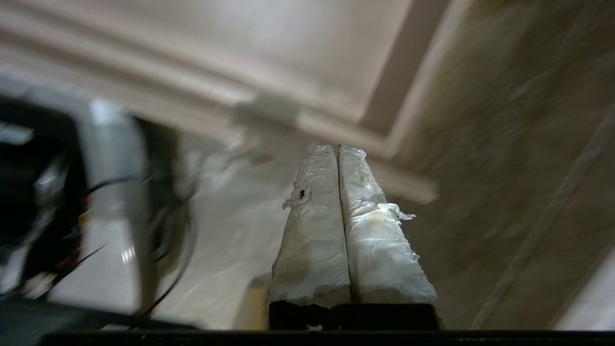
whether the spot at (x=293, y=68) is farther from the viewer than the spot at (x=580, y=169)
(yes/no)
Answer:
Yes.
Estimate how far from the lens the spot at (x=77, y=111) is.
Answer:
Its depth is about 45.0 cm.
distance the spot at (x=293, y=68) and the spot at (x=580, y=169)
Answer:
Approximately 33.5 cm.
Distance from the spot at (x=185, y=32) to the spot at (x=87, y=120)?
Answer:
I get 21.4 cm.
What's the depth to the spot at (x=185, y=32)?
Answer:
Estimated at 38.5 cm.
What's the distance to the spot at (x=87, y=120) from the camera position?
Answer:
Depth: 45.7 cm.
Work out how far the spot at (x=216, y=81) is from the camera's viewpoint.
Answer:
The depth is 39.9 cm.
